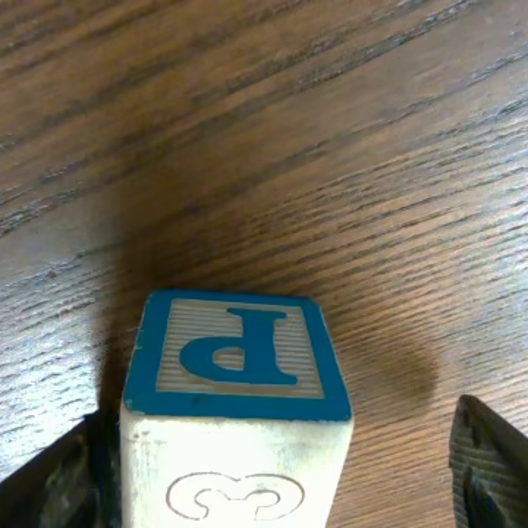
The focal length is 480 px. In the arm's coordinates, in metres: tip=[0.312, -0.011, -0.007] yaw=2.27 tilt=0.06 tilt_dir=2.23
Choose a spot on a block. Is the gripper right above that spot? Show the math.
Block: at (238, 423)
Spot straight below the gripper: (268, 418)
Gap right in the picture: about -0.006 m
Gap up in the picture: about 0.027 m
Picture right, in the arm's axes = (cos(yaw), sin(yaw)) = (cos(2.27), sin(2.27)) = (-0.644, 0.765)
Picture up, in the arm's axes = (-sin(yaw), cos(yaw)) = (-0.765, -0.644)
Move = gap right * picture right + gap up * picture up = -0.006 * (-0.644, 0.765) + 0.027 * (-0.765, -0.644) = (-0.017, -0.022) m
Target = tip + move = (0.312, -0.011) + (-0.017, -0.022) = (0.295, -0.033) m
Distance to move = sqrt((-0.017)^2 + (-0.022)^2) = 0.028 m
Lined up (within 0.02 m)? 0.028 >= 0.02, so no
